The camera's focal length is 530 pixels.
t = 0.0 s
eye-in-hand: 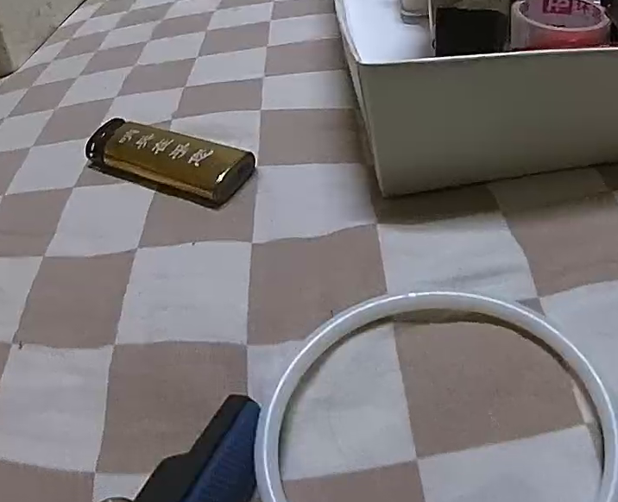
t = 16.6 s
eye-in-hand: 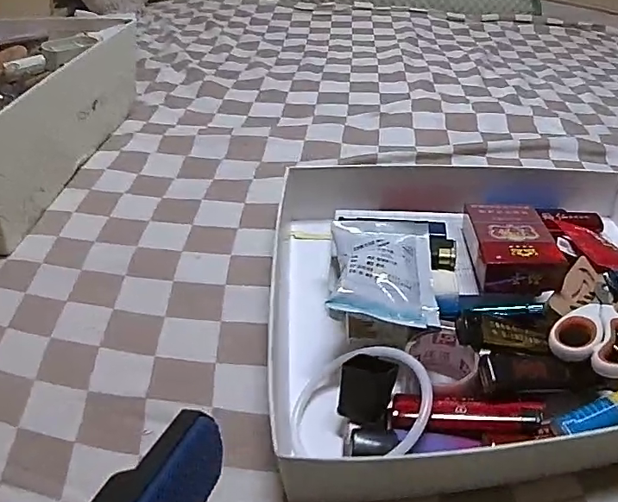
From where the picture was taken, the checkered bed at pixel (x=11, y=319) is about 33.7 cm away.
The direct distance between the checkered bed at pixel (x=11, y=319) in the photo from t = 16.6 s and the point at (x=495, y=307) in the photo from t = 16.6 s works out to 33.4 cm.
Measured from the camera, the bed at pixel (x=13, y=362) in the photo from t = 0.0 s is 14.2 cm away.
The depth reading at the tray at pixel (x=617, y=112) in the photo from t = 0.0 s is 14.4 cm.
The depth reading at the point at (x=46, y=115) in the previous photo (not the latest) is 25.8 cm.
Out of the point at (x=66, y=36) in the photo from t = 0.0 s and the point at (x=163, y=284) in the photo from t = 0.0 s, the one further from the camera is the point at (x=66, y=36) in the photo from t = 0.0 s.
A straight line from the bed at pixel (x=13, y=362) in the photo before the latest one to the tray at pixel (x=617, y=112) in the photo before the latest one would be 20.4 cm long.
